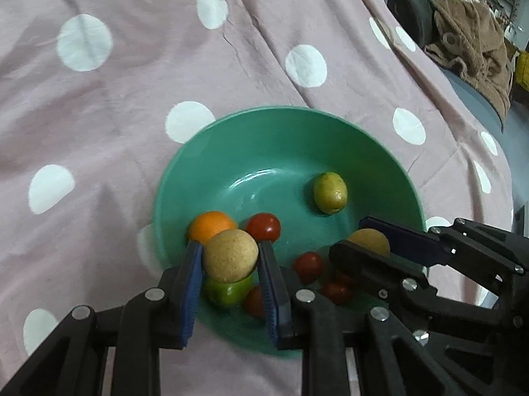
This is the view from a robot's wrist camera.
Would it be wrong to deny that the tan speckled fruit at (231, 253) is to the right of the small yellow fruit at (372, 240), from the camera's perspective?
no
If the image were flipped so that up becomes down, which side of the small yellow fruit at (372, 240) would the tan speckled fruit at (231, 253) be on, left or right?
left
